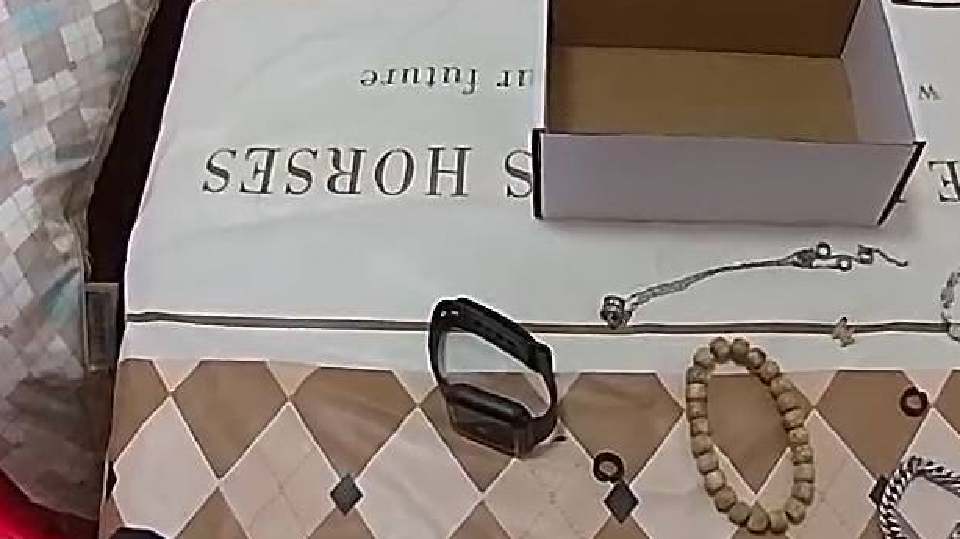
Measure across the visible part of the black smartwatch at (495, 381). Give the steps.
Actual size ≈ 6.9 cm
Edges: (481, 304), (508, 453)
Size in pixels = √((508 - 481)² + (453 - 304)²) = 151 px
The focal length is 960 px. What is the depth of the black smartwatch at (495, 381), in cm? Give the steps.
Distance = focal length × actual size / size in pixels = 960 × 6.9 / 151 = 43.9 cm
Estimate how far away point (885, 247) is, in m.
0.48
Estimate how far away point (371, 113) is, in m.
0.51
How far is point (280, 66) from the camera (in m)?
0.53
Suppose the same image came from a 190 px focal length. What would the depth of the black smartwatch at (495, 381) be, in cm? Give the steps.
Distance = focal length × actual size / size in pixels = 190 × 6.9 / 151 = 8.7 cm
